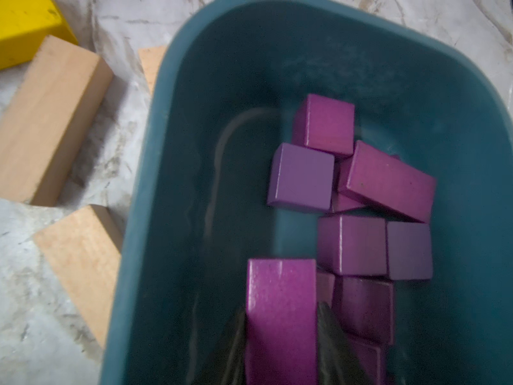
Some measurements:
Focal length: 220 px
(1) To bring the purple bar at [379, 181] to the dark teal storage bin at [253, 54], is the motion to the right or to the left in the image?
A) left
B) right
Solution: A
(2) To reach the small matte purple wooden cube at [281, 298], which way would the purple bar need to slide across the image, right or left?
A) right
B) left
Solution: B
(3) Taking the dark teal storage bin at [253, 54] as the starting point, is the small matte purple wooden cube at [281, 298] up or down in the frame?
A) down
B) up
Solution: A
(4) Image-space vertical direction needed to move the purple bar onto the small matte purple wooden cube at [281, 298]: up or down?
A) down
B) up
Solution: A
